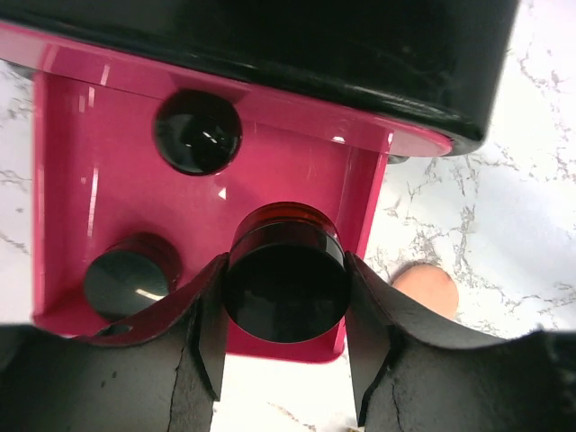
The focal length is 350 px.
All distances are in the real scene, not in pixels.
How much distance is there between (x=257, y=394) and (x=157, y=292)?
0.504 feet

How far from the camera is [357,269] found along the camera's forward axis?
0.122 m

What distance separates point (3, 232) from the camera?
0.261 m

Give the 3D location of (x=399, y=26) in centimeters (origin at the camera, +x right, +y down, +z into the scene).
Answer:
(3.0, -5.3, 9.8)

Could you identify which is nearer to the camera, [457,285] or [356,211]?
[356,211]

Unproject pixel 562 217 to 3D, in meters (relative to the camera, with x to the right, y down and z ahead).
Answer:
(0.240, 0.000, 0.311)

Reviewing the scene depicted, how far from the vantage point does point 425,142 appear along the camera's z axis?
11.8cm

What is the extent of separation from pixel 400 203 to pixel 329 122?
18.6 cm

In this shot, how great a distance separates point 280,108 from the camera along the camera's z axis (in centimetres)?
11.7

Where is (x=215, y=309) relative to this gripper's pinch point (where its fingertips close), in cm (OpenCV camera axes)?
(-2.2, 0.9, -4.4)

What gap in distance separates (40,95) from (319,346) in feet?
0.627

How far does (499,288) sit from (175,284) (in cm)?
27.4

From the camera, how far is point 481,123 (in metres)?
0.108

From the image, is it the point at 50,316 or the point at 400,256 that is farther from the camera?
the point at 400,256

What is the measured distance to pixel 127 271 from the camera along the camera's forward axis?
0.191 metres

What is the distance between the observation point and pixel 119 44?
9.0cm

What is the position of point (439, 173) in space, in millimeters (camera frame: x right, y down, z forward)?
(122, -37, 294)

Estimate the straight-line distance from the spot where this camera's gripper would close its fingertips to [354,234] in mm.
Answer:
61

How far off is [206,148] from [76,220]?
0.130 m

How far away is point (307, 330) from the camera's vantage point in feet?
0.429

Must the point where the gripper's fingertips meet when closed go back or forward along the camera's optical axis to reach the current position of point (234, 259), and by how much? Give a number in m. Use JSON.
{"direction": "back", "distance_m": 0.026}

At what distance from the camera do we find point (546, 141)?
11.90 inches

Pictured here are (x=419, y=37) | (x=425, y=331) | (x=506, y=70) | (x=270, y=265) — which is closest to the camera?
(x=425, y=331)

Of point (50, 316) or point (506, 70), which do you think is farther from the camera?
point (506, 70)

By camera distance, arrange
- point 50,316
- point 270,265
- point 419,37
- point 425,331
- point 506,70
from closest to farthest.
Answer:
1. point 425,331
2. point 419,37
3. point 270,265
4. point 50,316
5. point 506,70

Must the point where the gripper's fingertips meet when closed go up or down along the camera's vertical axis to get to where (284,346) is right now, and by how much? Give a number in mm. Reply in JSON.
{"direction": "down", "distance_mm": 54}

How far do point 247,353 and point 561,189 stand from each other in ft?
0.996
